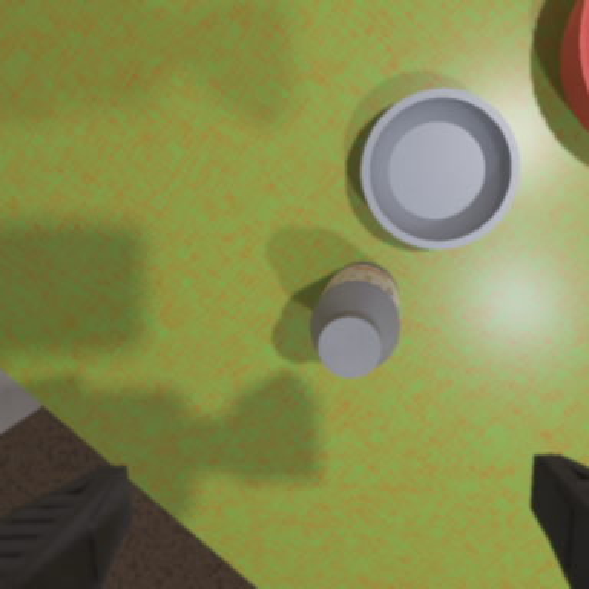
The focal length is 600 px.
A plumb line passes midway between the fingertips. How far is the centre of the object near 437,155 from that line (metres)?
around 0.075 m
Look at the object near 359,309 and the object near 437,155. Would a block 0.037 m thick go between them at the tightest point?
no
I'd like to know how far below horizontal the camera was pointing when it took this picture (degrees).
around 75°
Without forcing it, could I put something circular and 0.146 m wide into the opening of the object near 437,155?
no
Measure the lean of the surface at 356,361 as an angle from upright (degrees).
around 90°
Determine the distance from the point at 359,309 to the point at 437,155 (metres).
around 0.126 m
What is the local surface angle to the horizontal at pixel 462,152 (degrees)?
around 0°
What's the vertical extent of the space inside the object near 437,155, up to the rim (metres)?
around 0.030 m
